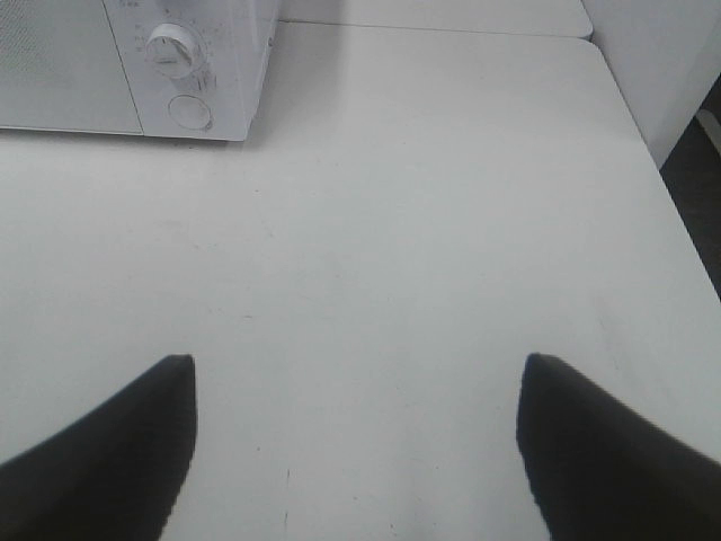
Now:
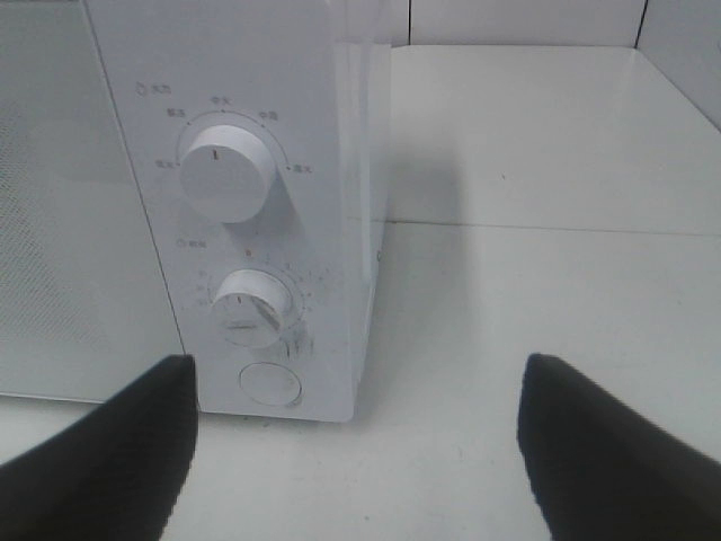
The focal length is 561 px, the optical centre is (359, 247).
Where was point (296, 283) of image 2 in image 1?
[201, 34]
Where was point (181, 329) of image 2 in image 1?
[126, 70]
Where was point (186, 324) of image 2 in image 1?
[129, 65]
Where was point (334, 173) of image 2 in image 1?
out of view
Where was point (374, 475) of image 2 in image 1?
[262, 171]
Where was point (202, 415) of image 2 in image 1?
[145, 139]
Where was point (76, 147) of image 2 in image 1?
out of view
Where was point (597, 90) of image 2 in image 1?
out of view
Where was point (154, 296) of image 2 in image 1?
[106, 44]
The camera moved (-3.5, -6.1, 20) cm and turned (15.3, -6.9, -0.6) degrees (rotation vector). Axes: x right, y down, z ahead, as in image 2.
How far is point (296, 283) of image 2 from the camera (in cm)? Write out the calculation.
In image 1: (201, 34)
Lens distortion: small
Corrected for the turn = (201, 34) rotated by (-15.3, 6.9, 0.6) degrees = (281, 195)
Parallax in y = 195 - 283 = -88 px
Pixels from centre = 195 - 247 = -52 px
Depth = (focal length * move down - pixels from centre * move ahead) / parallax = (561 * (-6.1) - (-52) * 20) / (-88) = (-3422.1 - (-1040)) / (-88) = -2382.1 / (-88) = 27.1 cm
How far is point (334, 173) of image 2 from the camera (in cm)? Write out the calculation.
In image 1: out of view, so can't triangulate
Depth by eye: about 24.4 cm
